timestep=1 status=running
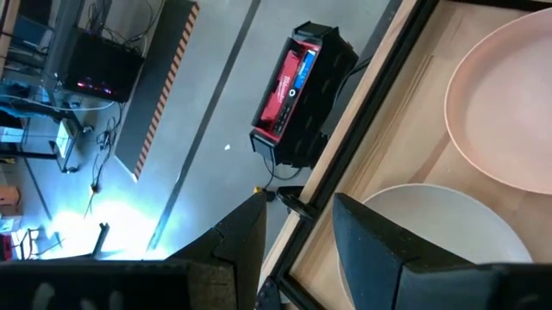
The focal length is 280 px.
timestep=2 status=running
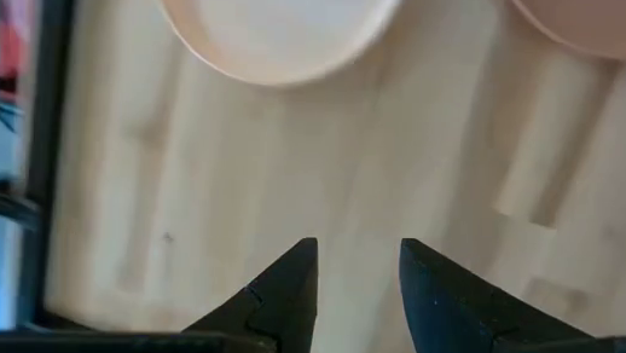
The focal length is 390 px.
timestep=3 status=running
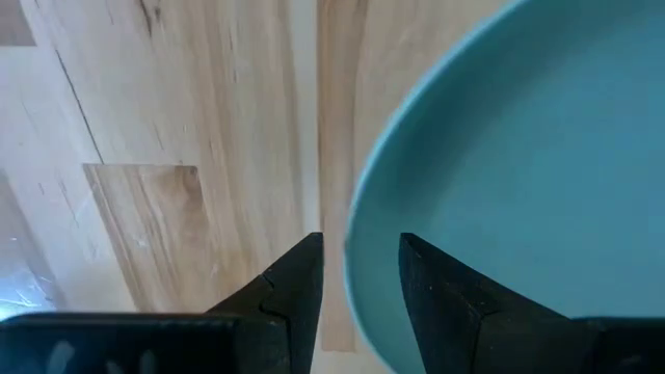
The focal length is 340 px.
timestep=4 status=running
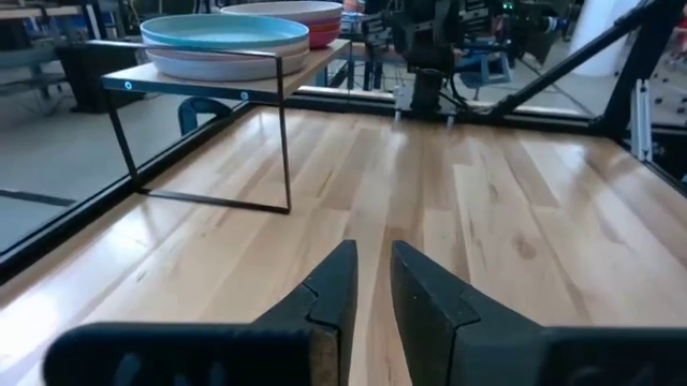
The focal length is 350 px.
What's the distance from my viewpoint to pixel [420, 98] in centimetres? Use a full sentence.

The distance from the camera to pixel [420, 98] is 72 cm.

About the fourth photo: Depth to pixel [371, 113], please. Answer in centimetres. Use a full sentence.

Pixel [371, 113] lies at roughly 75 cm from the camera.

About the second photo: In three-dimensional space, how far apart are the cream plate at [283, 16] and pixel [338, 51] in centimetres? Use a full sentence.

Going straight from the cream plate at [283, 16] to pixel [338, 51] covers 5 cm.

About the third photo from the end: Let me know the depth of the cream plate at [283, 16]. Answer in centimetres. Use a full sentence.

The photo places the cream plate at [283, 16] at a depth of 30 cm.

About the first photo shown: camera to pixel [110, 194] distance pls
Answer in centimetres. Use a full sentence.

Pixel [110, 194] appears at a camera distance of 262 cm.

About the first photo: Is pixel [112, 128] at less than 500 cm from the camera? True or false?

true

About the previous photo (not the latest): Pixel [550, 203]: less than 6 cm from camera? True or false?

false

